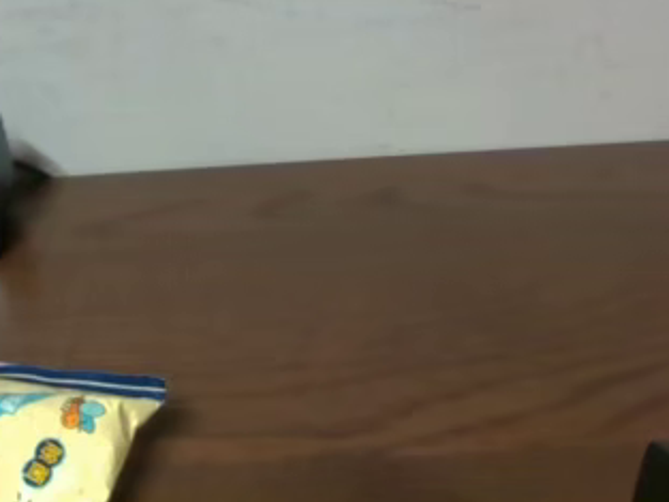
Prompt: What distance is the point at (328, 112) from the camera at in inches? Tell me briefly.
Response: About 23.2 inches from the camera.

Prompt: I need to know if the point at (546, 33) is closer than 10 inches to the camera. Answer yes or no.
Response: No

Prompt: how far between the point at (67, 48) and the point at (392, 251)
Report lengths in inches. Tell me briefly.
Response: Just about 12.2 inches.

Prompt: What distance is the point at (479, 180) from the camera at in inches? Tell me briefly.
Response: Somewhere near 22.2 inches.

